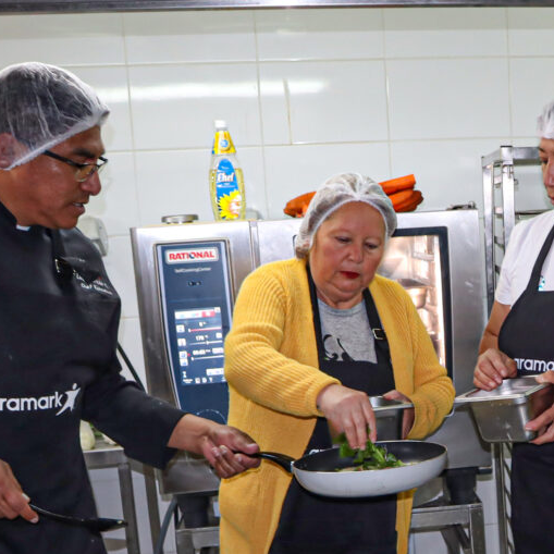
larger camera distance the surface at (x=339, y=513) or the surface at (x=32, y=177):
The surface at (x=339, y=513).
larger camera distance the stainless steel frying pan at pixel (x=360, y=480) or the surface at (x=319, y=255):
The surface at (x=319, y=255).
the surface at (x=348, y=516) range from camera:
3.38 meters.
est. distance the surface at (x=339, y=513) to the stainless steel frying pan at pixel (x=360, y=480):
0.74 meters.
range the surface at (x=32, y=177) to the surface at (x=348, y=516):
1.13 meters.
